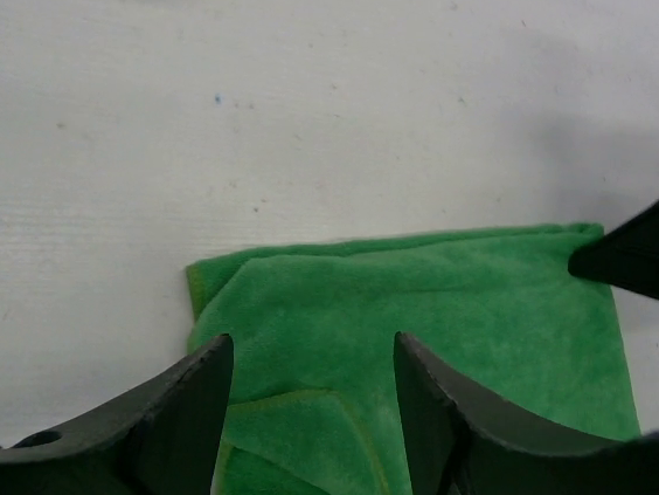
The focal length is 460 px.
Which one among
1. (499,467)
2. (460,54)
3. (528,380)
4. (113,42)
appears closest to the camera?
(499,467)

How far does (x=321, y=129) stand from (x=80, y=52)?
0.423 ft

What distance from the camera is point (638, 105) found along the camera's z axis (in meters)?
0.362

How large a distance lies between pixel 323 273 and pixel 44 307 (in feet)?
0.431

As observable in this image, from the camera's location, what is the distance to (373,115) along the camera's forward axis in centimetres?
28.1

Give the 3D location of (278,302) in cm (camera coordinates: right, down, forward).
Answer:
(-2.6, 2.8, 23.0)

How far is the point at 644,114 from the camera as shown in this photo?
1.193ft

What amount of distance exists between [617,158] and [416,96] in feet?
0.580

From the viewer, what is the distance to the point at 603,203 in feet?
1.100

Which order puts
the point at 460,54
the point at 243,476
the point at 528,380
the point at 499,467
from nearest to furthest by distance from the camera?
the point at 499,467, the point at 243,476, the point at 528,380, the point at 460,54

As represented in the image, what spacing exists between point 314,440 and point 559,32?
13.32 inches

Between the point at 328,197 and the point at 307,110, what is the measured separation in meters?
0.052

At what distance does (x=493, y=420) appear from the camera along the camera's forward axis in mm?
77

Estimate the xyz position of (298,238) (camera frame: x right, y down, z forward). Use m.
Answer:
(-0.017, -0.005, 0.254)

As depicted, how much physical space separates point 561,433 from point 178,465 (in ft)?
0.241

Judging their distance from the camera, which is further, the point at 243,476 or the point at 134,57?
the point at 134,57

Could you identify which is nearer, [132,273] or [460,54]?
[132,273]

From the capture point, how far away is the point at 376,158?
0.911 feet

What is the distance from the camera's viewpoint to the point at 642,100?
365 mm

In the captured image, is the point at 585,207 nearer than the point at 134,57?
No

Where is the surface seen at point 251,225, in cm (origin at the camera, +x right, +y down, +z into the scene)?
(-4.2, -1.2, 24.7)

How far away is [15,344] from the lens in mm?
205

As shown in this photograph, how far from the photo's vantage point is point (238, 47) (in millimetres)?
259
